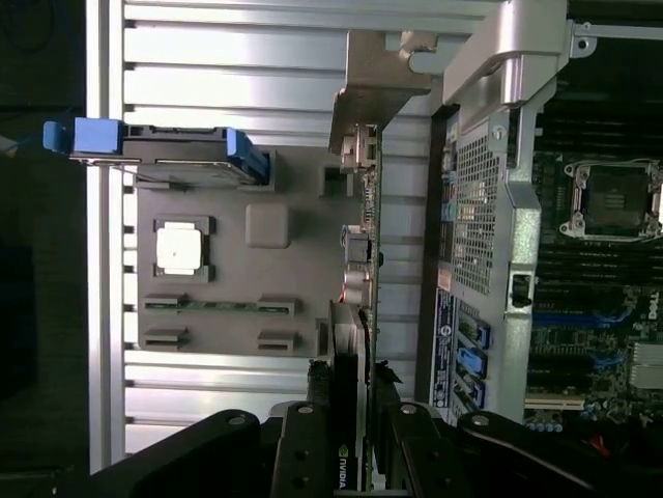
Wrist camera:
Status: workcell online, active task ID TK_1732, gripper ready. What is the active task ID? The active task ID is TK_1732.
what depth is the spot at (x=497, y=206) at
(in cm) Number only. 26.1
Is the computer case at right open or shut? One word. Open
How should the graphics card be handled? Hold it by its edges or bracket and avoid touching the exposed circuitry.
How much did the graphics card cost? I can't tell its price from the photo.
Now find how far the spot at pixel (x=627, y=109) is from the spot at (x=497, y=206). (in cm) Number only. 23.1
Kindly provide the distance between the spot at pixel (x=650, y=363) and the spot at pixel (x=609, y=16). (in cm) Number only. 33.2
